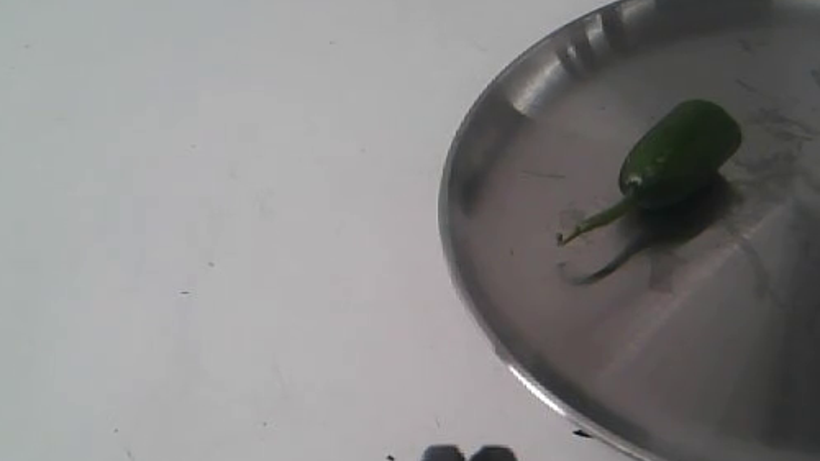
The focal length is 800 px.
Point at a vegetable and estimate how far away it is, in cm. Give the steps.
Location: (681, 153)
Edge pixels: (625, 160), (671, 206)
Size in the image = √((671 − 625)² + (206 − 160)²) = 65 px
Physical size ≈ 2.4 cm
Depth = focal length × physical size ÷ size in the image = 800 × 2.4 ÷ 65 = 29.5 cm
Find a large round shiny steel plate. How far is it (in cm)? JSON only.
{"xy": [776, 343], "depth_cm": 25.4}
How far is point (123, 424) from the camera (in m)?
0.268
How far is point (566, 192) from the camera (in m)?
0.312
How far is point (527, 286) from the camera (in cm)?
28.3
